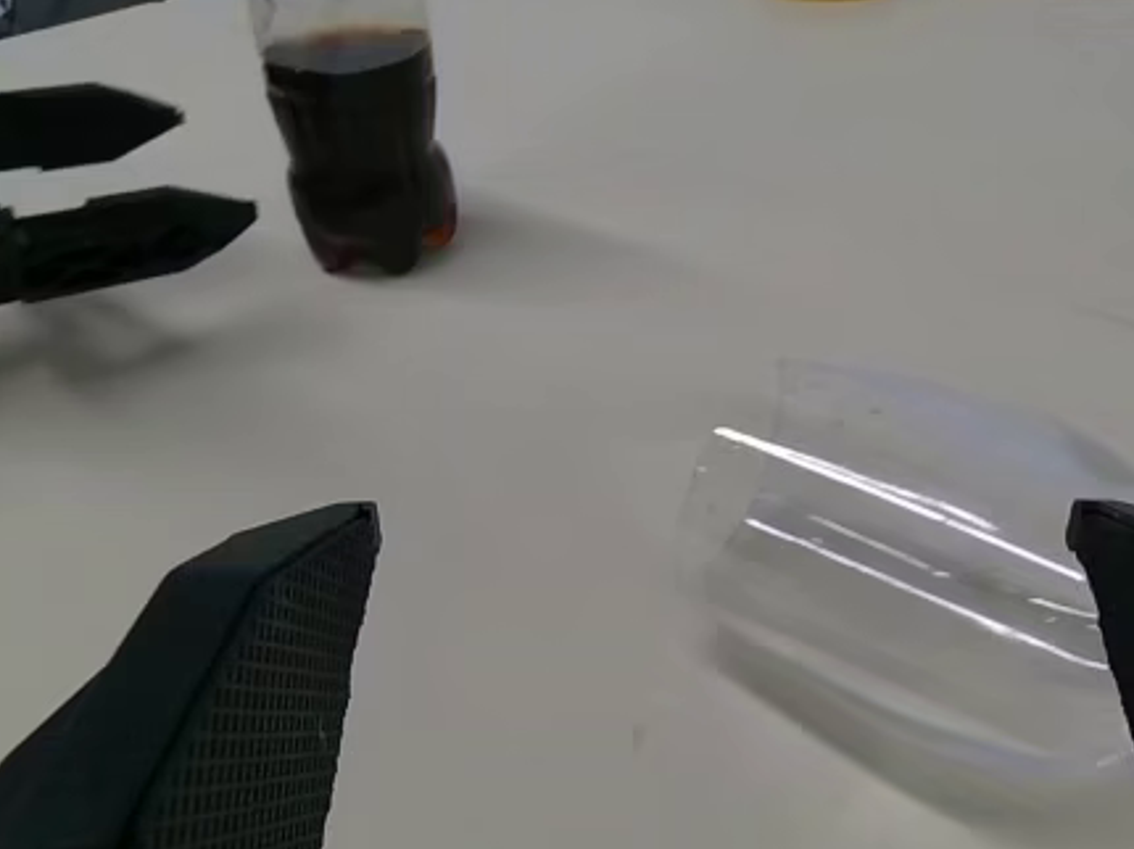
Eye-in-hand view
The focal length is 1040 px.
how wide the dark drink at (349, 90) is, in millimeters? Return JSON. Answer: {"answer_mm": 50}
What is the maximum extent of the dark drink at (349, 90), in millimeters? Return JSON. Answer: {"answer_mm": 86}
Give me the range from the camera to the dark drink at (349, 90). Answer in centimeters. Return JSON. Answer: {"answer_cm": 34.2}
